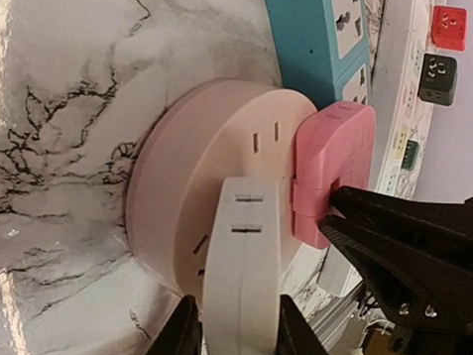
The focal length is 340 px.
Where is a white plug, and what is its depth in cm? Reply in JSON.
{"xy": [241, 292], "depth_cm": 7.2}
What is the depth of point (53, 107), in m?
0.089
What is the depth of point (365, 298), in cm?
50.5
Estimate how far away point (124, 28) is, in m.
0.101
